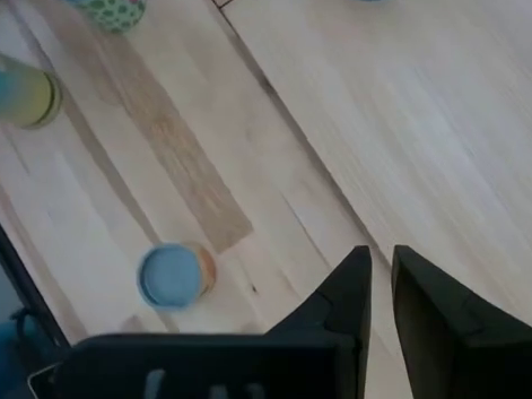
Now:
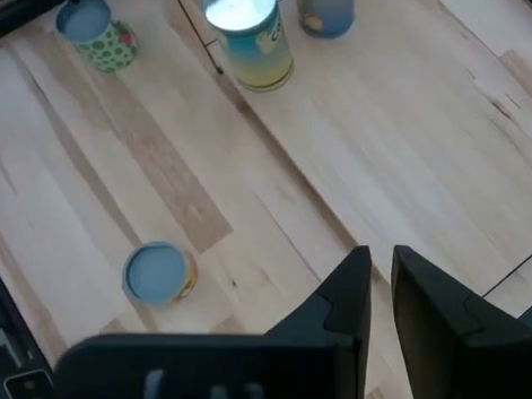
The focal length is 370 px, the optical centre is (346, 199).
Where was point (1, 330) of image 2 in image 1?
[28, 316]
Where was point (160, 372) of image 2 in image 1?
on the gripper
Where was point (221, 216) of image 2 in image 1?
[241, 213]
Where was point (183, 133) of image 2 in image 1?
[199, 113]
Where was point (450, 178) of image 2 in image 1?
[510, 192]
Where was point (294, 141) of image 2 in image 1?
[323, 137]
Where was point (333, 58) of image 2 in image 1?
[376, 27]
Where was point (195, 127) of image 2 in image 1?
[212, 105]
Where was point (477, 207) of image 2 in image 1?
out of view
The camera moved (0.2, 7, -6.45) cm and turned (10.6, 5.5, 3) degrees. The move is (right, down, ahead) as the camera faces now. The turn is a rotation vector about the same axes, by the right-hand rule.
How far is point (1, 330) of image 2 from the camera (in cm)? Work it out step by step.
Same point in image 1: (28, 316)
Lens distortion: small
Without the rotation = (28, 316) rotated by (-10.6, -5.5, -3) degrees = (-64, 435)
Disparity in y = 435 − 330 = 105 px
Pixels from centre = 435 − 199 = 236 px
Depth = (focal length × move down − pixels from centre × move ahead) ÷ disparity = (370 × 7 − 236 × (-6.45)) ÷ 105 = (2590 − (-1522.2)) ÷ 105 = 4112.2 ÷ 105 = 39.2 cm
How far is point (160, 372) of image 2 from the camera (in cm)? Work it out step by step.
Same point in image 1: it moves with the camera, so can't triangulate
Estimated depth ≈ 3.5 cm
